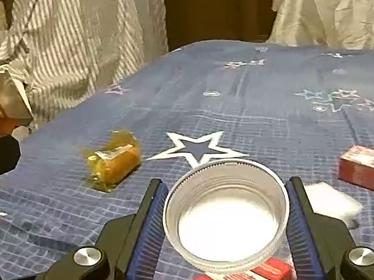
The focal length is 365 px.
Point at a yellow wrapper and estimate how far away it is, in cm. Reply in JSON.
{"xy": [114, 159], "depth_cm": 47.4}
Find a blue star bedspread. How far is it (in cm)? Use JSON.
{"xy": [284, 94], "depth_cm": 81.1}
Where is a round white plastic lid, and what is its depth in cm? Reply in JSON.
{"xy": [226, 216], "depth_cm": 11.6}
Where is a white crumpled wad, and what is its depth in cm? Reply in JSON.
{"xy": [331, 197], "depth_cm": 38.9}
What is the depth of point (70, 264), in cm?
7.4
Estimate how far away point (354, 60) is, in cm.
112.3
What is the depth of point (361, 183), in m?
0.451
